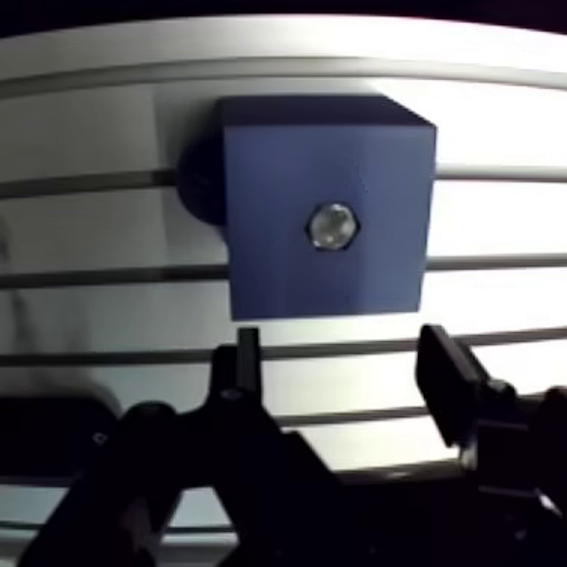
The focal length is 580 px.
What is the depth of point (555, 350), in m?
0.320
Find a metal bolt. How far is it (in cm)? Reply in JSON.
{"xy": [332, 226], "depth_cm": 20.2}
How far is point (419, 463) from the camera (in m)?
0.359
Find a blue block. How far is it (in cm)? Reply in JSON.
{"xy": [318, 150], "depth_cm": 18.9}
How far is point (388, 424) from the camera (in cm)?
34.1
